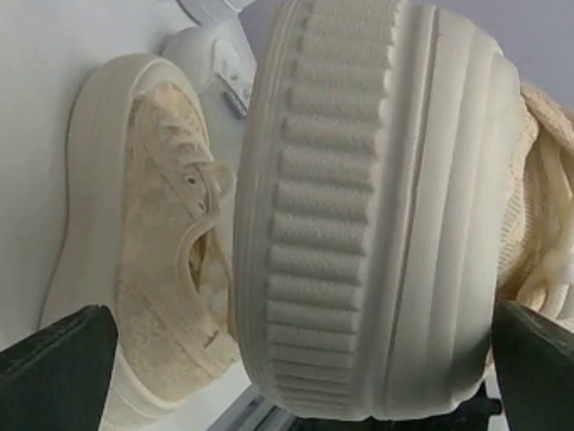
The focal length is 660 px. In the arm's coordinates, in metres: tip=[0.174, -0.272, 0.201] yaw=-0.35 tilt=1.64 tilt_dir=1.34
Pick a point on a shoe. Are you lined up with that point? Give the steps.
Shoe: pixel (149, 191)
Spot straight below the gripper: (300, 321)
Gap right in the picture ≈ 0.048 m (as if seen from straight overhead; perspective puts the point's pixel left of the landing spot)
Gap up in the picture ≈ 0.178 m
Picture right, in the arm's axes = (cos(yaw), sin(yaw)) = (cos(-0.35), sin(-0.35)) = (0.939, -0.343)
Picture up, in the arm's axes = (-sin(yaw), cos(yaw)) = (0.343, 0.939)
Move = gap right × picture right + gap up × picture up = 0.048 × (0.939, -0.343) + 0.178 × (0.343, 0.939) = (0.106, 0.151) m
Goal = tip + move = (0.174, -0.272) + (0.106, 0.151) = (0.280, -0.121) m
Length of the move = √(0.106² + 0.151²) = 0.184 m
Lined up (within 0.02 m)? 0.184 ≥ 0.02, so no
